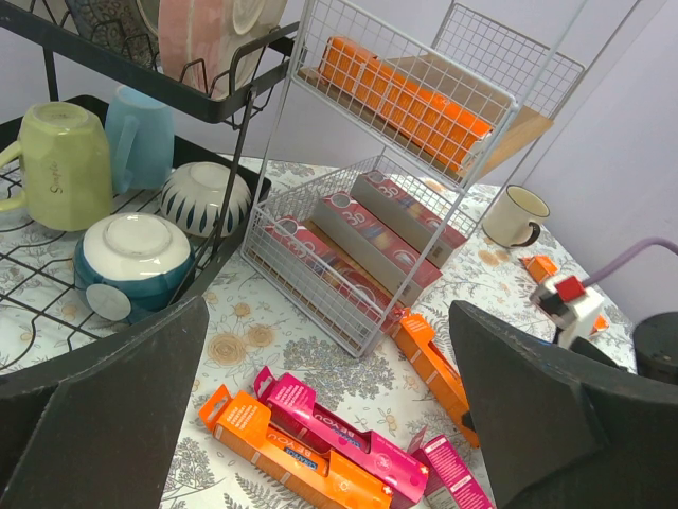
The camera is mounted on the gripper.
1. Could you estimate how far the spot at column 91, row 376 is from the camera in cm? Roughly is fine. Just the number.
8
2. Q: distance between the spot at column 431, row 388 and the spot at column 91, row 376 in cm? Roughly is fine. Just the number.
44
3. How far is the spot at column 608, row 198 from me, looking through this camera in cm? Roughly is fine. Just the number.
82
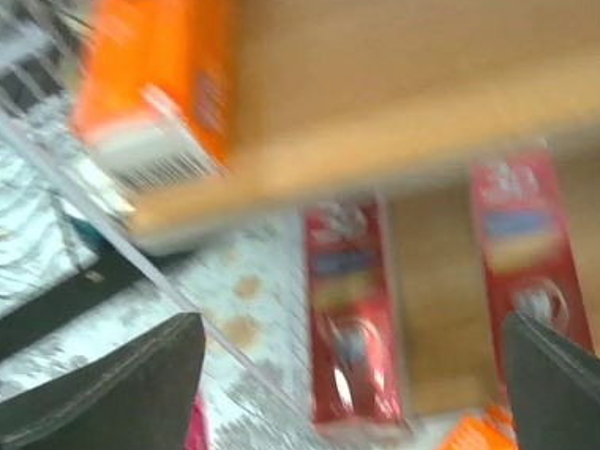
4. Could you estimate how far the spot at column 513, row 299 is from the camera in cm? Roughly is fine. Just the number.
35
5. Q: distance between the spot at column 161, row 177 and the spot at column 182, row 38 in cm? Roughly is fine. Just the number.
4
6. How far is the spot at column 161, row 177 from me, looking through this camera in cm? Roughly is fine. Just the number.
21
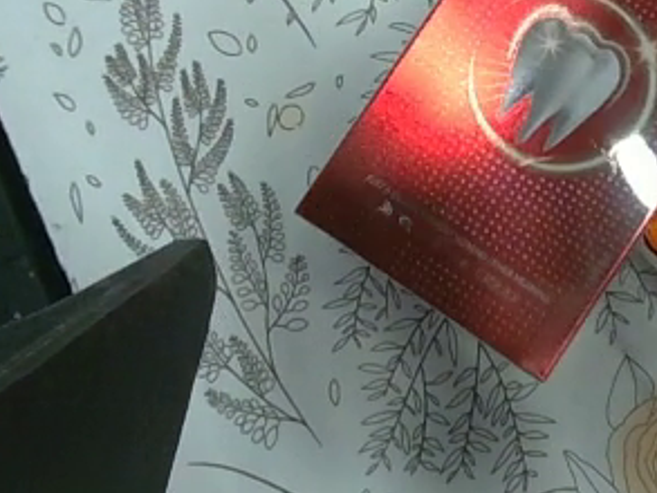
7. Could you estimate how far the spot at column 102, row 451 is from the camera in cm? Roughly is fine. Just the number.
11
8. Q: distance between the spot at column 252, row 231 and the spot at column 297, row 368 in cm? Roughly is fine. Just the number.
3
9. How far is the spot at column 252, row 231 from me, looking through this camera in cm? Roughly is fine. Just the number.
21
